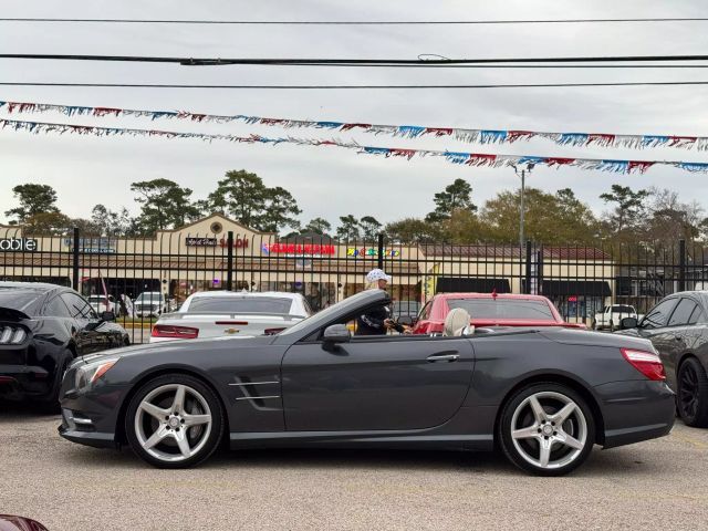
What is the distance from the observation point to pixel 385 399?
6.10 m

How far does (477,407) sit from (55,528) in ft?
9.52

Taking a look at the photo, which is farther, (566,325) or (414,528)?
(566,325)

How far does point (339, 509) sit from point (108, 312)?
591 cm

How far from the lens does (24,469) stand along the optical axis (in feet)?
20.2

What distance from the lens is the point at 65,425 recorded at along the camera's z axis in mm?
6398

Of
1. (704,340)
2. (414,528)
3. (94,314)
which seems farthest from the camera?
(94,314)

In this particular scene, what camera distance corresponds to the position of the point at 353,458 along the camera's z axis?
6633 mm

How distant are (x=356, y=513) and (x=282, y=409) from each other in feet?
4.33

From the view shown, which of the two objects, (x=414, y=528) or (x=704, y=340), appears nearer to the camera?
(x=414, y=528)

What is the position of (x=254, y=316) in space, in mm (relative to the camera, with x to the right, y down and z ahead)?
(-1075, 558, 9438)

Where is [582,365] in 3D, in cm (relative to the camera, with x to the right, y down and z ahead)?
(161, 71, 614)

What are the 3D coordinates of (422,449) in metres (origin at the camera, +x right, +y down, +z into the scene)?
(0.48, 1.31, 6.17)

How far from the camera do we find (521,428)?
6.11 m

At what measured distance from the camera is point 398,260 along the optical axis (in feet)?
51.7

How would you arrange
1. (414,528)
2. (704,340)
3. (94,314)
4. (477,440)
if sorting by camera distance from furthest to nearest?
1. (94,314)
2. (704,340)
3. (477,440)
4. (414,528)

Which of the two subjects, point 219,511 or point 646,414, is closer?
point 219,511

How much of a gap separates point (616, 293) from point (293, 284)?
21.2 ft

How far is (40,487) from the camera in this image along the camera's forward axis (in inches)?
219

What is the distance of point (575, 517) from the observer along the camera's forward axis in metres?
4.97

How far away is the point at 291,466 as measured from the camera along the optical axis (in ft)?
20.7

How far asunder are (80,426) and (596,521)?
11.9ft

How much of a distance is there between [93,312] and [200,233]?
5113 cm
